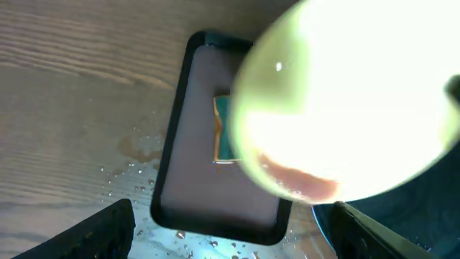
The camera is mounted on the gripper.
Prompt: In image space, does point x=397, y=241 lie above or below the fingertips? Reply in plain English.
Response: In the picture, point x=397, y=241 is below the fingertips.

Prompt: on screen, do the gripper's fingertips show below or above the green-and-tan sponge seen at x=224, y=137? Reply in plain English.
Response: The gripper's fingertips appear below the green-and-tan sponge seen at x=224, y=137 in the photo.

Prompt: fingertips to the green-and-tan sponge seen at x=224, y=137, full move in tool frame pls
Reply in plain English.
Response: Using the gripper's own axes, the move from the fingertips to the green-and-tan sponge seen at x=224, y=137 is 1.0 cm to the left, 8.0 cm down and 21.7 cm forward.

